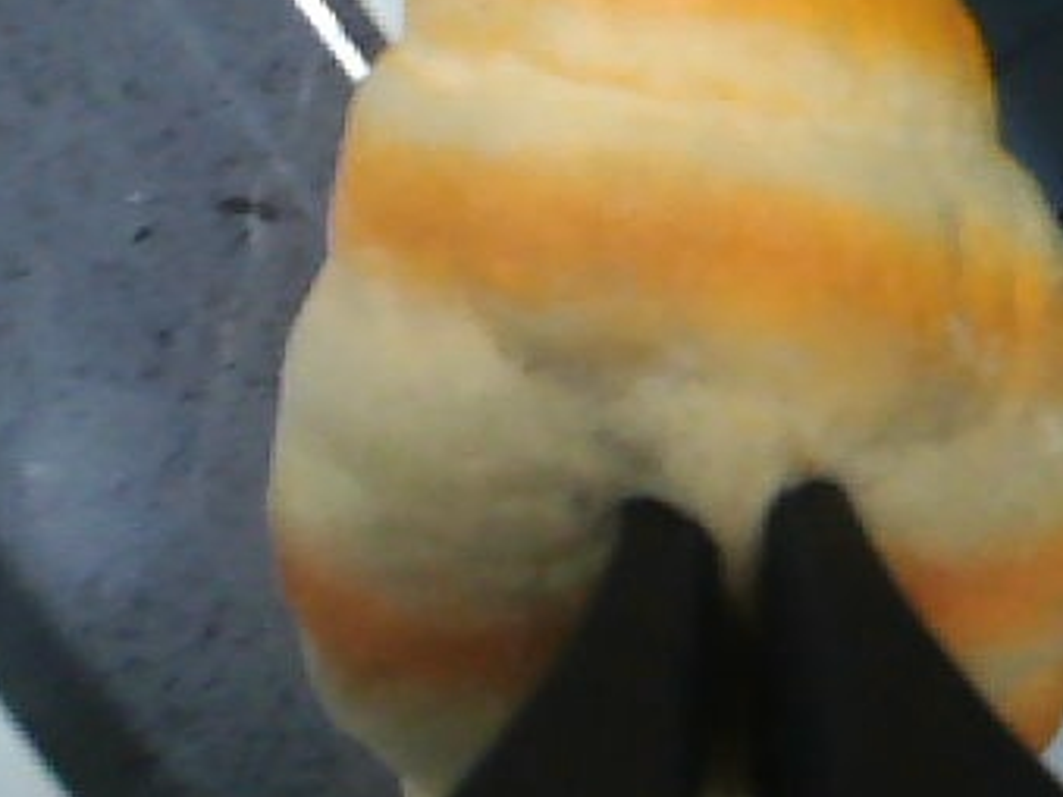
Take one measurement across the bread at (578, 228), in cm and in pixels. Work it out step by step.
True span ≈ 6.1 cm
Edges: (289, 350), (983, 59)
Span in pixels = √((983 - 289)² + (350 - 59)²) = 753 px
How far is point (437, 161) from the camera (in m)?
0.11
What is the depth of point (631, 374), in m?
0.11
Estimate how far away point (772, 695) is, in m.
0.10
